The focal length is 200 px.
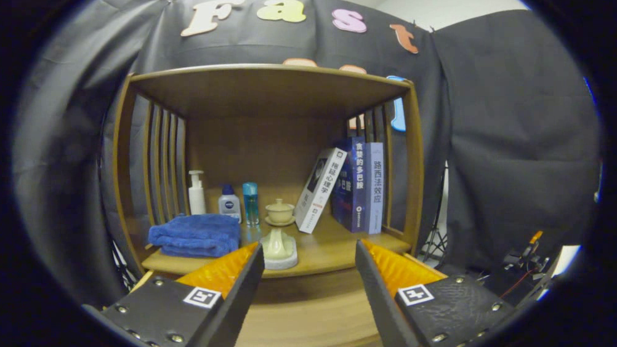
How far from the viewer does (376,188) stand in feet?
1.451

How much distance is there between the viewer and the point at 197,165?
22.15 inches

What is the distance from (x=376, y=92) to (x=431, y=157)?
0.678 metres

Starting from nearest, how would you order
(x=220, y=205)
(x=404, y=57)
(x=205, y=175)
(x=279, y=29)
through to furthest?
(x=220, y=205), (x=205, y=175), (x=279, y=29), (x=404, y=57)

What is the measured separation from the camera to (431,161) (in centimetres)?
89.2

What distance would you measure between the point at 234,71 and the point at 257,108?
23.1 centimetres

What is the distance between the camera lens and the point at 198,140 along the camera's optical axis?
0.560 m

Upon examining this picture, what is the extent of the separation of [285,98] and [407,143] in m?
0.300

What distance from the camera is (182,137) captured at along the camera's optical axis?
516mm

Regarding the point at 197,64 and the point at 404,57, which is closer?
the point at 197,64

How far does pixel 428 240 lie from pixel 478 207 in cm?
44.7

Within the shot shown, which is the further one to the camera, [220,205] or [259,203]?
[259,203]

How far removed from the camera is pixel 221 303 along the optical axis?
0.065 meters

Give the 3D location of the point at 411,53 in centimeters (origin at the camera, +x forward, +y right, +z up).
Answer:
(85.1, 59.6, 79.6)

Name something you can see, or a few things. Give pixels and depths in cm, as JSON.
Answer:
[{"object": "folded blue towel", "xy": [196, 235], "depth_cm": 30.9}, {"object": "white pump bottle", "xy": [196, 192], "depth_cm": 48.9}, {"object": "wooden cabinet", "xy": [273, 86], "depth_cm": 36.7}, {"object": "lidded cup", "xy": [280, 211], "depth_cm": 51.4}]

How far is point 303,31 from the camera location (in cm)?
67.6

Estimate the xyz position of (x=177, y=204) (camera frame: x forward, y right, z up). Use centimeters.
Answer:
(45.4, -35.3, -9.8)

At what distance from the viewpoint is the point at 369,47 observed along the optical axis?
2.502 ft
